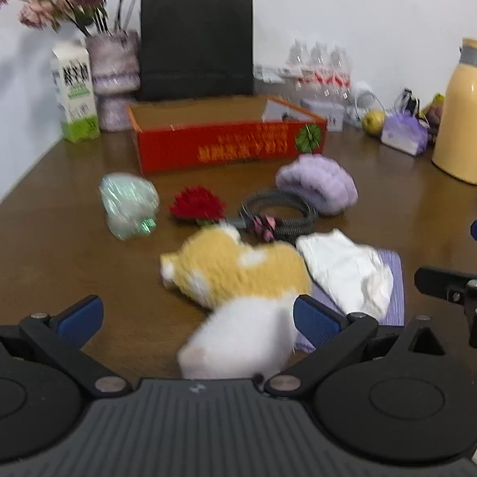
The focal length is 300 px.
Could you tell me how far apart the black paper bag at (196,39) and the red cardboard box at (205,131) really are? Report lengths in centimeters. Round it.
31 centimeters.

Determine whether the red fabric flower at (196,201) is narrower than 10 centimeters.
Yes.

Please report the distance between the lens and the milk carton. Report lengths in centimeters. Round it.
52 centimeters.

